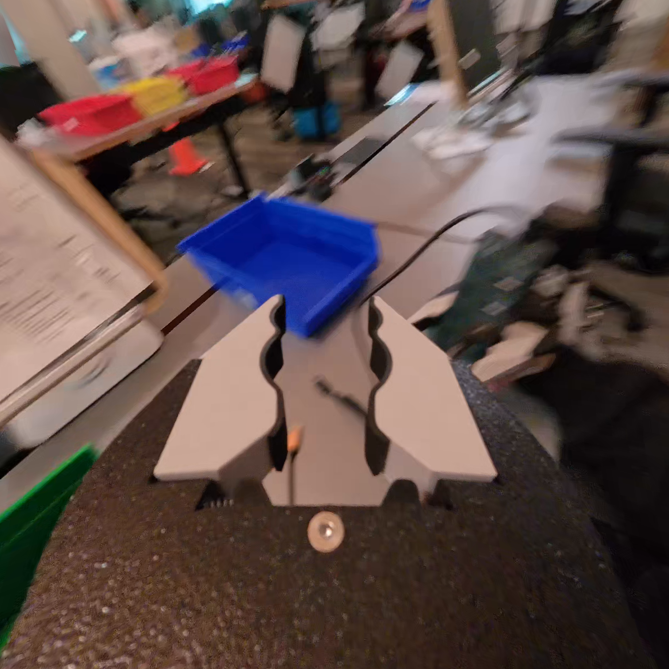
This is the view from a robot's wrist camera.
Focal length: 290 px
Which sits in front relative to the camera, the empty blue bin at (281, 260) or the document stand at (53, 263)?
document stand

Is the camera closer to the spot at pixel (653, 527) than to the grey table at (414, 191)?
Yes.

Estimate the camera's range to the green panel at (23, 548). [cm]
27.7

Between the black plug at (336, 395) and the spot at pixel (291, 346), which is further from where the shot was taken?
spot at pixel (291, 346)

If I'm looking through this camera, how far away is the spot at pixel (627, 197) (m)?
0.778

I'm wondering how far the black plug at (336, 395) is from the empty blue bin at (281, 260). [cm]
34.5

